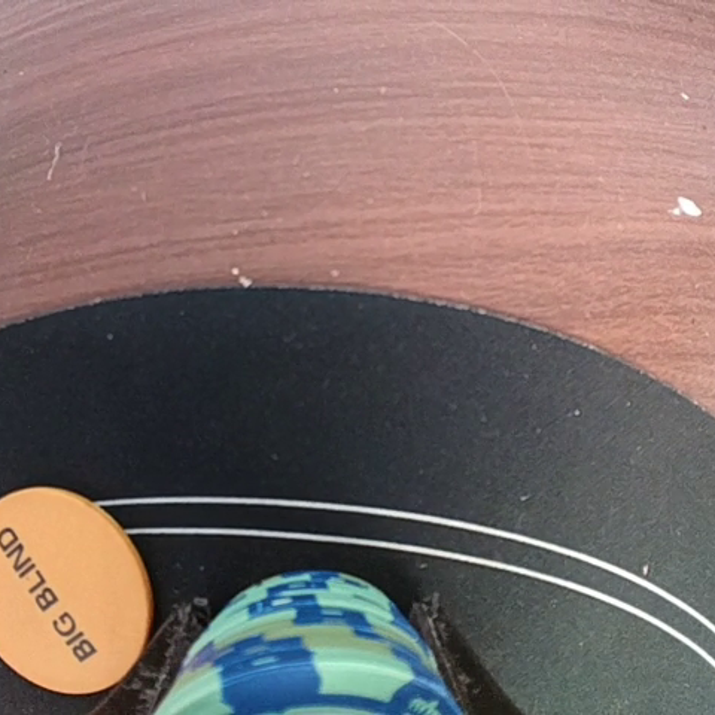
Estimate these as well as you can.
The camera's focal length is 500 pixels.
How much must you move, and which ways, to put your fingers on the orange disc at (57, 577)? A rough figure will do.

left by 5 centimetres; up by 1 centimetre; forward by 0 centimetres

